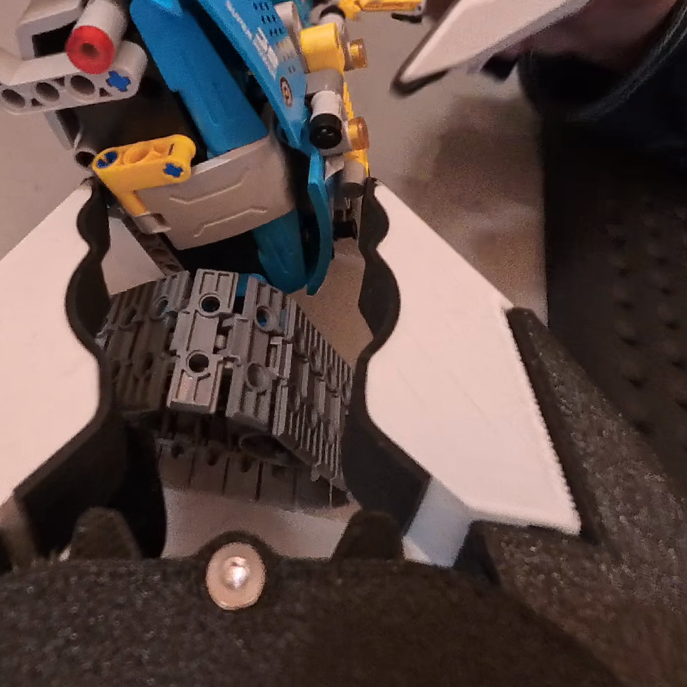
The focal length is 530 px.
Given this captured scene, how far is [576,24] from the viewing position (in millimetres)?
239

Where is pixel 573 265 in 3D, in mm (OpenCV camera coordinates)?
(113, -46, 297)

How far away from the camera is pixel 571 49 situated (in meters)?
0.264

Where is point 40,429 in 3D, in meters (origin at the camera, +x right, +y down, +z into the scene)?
(-0.040, 0.011, 0.067)

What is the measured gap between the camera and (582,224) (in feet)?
1.019

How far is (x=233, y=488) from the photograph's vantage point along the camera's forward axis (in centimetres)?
19.4

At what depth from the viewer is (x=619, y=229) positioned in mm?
315

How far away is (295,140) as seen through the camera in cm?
11.0

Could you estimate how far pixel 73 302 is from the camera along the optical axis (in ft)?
0.279

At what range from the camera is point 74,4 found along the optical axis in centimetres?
7.8

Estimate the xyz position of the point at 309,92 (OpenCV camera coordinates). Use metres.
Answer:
(-0.008, -0.059, 0.115)

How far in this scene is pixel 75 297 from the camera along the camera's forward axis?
0.086m
